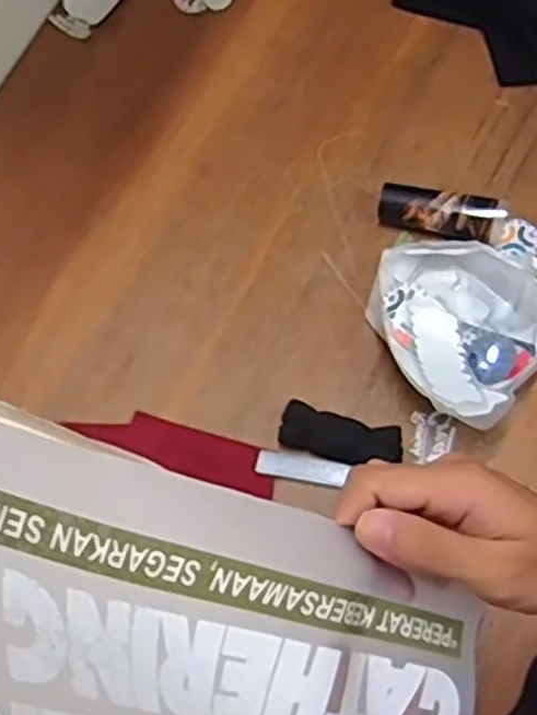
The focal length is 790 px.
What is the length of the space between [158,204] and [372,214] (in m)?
0.261

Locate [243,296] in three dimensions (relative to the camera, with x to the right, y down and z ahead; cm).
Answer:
(-2.7, -6.8, 92.0)

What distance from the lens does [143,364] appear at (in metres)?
0.898

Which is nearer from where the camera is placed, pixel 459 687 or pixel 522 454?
pixel 459 687

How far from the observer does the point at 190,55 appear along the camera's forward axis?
108.8cm

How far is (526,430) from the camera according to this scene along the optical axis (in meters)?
0.819

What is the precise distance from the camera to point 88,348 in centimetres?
91.8

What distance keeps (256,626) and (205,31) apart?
0.979 meters

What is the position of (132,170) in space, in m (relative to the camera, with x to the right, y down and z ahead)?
(-0.163, -0.227, 1.014)

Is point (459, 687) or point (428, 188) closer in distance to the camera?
point (459, 687)

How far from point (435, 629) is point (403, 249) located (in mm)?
597

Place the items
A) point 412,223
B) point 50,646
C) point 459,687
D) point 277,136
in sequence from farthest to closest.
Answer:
point 277,136 → point 412,223 → point 459,687 → point 50,646

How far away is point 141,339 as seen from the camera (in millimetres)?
911

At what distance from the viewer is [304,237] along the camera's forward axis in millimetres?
945

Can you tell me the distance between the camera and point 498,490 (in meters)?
0.310

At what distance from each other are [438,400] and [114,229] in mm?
450

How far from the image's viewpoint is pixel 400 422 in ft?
2.726

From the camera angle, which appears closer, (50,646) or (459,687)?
(50,646)

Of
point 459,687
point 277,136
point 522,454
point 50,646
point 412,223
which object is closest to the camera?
point 50,646

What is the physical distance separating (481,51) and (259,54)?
286 millimetres

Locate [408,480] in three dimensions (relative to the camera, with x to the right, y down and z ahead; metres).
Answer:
(0.057, 0.050, 0.310)

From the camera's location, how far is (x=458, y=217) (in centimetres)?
89.6

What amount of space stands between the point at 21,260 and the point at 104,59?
310 millimetres
